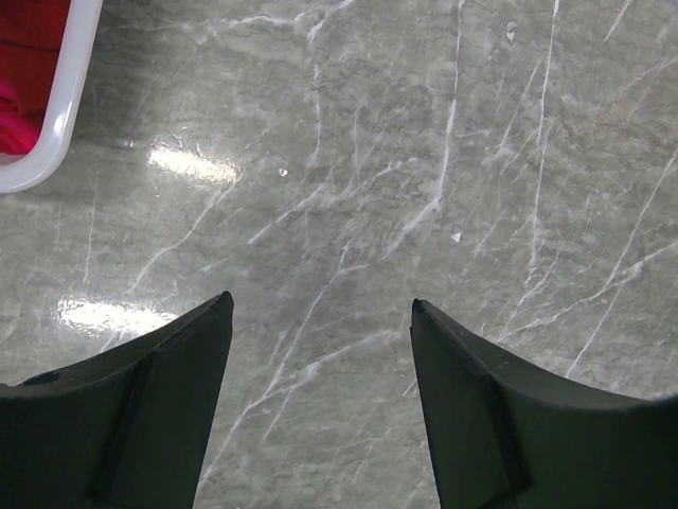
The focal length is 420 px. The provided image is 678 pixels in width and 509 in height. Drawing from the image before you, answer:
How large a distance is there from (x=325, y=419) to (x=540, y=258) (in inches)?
10.76

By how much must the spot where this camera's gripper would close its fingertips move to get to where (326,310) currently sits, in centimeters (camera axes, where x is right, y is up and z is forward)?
(-0.4, -3.1, 23.1)

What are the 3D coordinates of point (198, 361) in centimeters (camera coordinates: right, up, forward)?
(-3.9, -2.9, 11.5)

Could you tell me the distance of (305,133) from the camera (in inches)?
13.91

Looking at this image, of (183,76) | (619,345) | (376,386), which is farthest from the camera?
(619,345)

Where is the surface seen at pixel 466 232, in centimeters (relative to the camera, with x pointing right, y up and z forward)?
(12.6, 2.4, 40.5)

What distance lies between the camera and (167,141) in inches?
12.89

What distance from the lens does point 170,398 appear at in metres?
0.096

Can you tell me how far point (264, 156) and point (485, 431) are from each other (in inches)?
12.16

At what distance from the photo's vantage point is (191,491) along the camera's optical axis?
109 millimetres

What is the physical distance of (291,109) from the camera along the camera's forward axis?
34.7 centimetres

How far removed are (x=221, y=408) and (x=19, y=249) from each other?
0.675 ft

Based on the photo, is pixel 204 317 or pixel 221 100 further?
pixel 221 100

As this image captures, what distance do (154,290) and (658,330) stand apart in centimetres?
55.5

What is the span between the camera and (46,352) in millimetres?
327

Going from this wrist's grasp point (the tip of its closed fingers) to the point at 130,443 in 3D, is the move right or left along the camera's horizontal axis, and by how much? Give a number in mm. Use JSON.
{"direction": "left", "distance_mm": 34}

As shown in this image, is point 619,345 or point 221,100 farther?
point 619,345

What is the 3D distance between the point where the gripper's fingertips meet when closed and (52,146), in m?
0.178

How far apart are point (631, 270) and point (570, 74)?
0.228 meters

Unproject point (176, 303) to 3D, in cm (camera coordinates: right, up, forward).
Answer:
(-13.5, -3.9, 34.7)

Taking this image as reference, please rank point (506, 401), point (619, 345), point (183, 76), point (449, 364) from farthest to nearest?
1. point (619, 345)
2. point (183, 76)
3. point (449, 364)
4. point (506, 401)

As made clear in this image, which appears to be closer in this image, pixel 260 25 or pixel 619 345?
pixel 260 25

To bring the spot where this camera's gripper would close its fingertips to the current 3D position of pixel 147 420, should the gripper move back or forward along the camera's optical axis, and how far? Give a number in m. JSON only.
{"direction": "back", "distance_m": 0.064}

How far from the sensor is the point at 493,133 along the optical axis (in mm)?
397

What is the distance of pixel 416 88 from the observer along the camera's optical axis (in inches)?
14.63

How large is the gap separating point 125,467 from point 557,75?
0.471 m

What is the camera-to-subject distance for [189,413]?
10.8 cm
